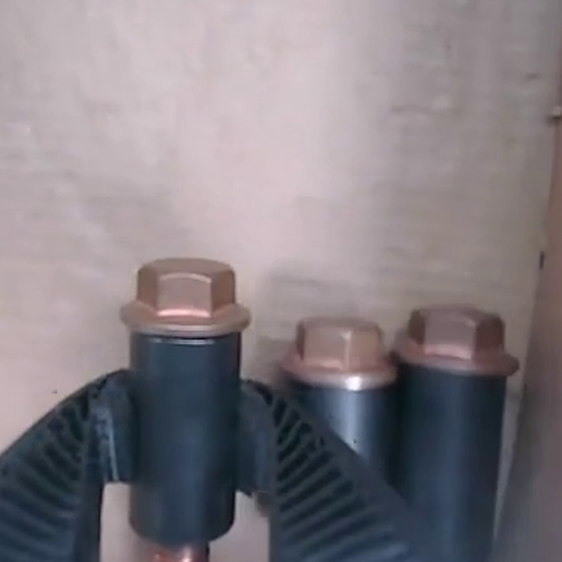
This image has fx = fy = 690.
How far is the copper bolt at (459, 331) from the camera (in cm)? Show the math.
Real size ≈ 1.2 cm
Endpoints: (455, 371), (463, 306)
Apparent size = √((463 − 455)² + (371 − 306)²) = 65 px
Distance from the camera = focal length × real size / apparent size = 690 × 1.2 / 65 = 12.7 cm
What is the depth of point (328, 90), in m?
0.141
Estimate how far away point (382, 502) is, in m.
0.094
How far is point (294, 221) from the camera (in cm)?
14.2
